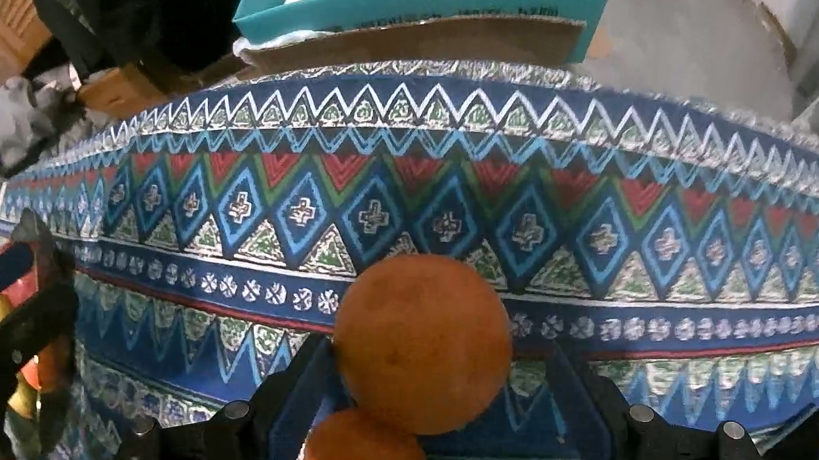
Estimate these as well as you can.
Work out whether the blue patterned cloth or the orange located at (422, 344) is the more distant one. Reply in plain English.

the blue patterned cloth

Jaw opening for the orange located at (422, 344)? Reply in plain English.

2.3 inches or so.

